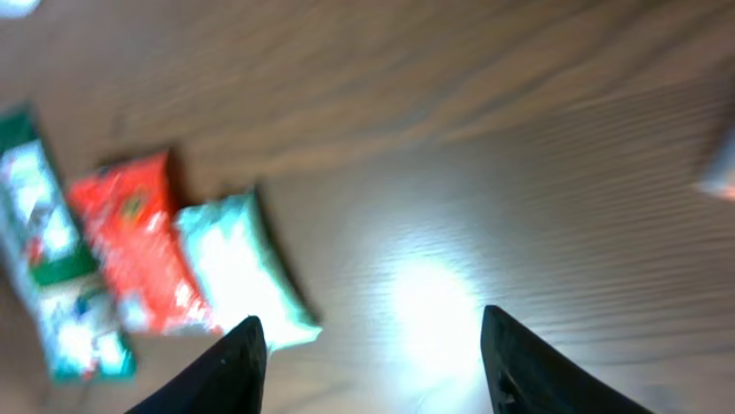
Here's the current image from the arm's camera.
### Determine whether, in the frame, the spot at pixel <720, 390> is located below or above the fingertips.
The spot at pixel <720, 390> appears below the fingertips in the frame.

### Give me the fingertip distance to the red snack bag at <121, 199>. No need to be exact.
Distance is 0.30 m.

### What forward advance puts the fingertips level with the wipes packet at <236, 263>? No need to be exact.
Something like 0.17 m.

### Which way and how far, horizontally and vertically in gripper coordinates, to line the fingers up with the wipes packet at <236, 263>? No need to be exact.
Go 0.10 m left and 0.09 m down.

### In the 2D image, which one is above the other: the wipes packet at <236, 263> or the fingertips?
In the 2D image, the wipes packet at <236, 263> is above the fingertips.

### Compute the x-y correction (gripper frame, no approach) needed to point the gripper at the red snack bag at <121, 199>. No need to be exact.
Go 0.21 m left and 0.05 m down.

